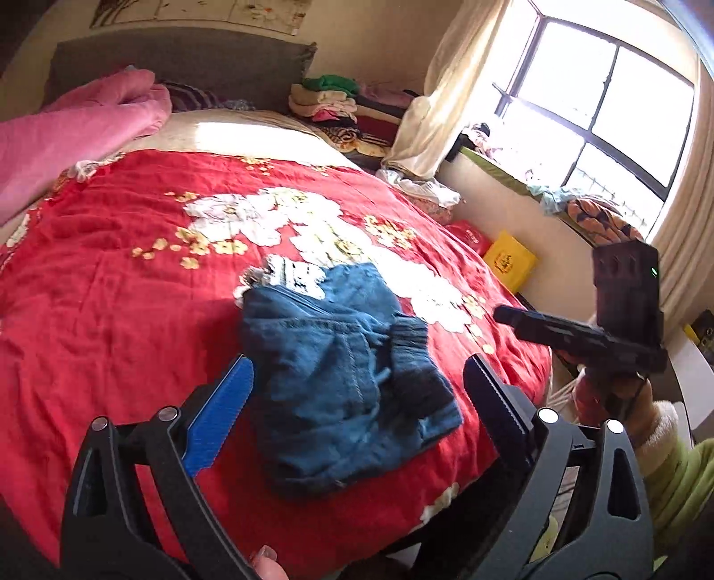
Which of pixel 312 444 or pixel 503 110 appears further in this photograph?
pixel 503 110

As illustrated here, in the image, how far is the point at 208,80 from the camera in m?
1.269

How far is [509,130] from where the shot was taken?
1875mm

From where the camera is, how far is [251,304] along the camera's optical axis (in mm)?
215

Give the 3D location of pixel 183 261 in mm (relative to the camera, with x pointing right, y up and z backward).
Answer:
(-202, 28, -275)

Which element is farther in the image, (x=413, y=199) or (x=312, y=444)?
(x=413, y=199)

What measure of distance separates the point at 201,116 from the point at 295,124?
0.531 m

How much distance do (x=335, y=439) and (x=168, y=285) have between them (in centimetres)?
22.9

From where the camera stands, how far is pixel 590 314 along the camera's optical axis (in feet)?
3.704

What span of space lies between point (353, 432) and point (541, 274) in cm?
167.4

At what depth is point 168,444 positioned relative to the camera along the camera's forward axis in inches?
2.01

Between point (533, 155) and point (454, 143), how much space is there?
2.663ft

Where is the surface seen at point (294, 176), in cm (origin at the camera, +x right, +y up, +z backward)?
(-14.6, 25.7, -60.5)

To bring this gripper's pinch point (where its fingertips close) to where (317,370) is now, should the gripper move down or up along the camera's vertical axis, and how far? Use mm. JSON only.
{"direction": "down", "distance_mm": 25}

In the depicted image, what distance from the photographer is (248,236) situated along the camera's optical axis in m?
0.355

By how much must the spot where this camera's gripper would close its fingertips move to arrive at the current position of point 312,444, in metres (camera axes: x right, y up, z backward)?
(-0.027, -0.063, -0.018)

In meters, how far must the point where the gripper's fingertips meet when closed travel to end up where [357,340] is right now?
0.078

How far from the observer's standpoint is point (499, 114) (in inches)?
79.13

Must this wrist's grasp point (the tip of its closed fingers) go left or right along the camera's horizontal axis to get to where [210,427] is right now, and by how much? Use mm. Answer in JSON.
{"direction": "left", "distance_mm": 46}

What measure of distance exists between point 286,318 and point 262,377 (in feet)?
0.166

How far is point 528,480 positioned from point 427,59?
2689 mm

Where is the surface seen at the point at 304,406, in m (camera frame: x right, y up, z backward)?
(-0.033, -0.078, -0.164)

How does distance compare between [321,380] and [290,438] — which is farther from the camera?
[321,380]

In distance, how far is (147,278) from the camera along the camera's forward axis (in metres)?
0.238

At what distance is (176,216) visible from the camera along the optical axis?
32.6cm

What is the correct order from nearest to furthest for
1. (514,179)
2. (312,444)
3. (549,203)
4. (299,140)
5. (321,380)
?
(312,444) < (321,380) < (299,140) < (549,203) < (514,179)

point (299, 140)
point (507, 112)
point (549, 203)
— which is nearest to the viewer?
point (299, 140)
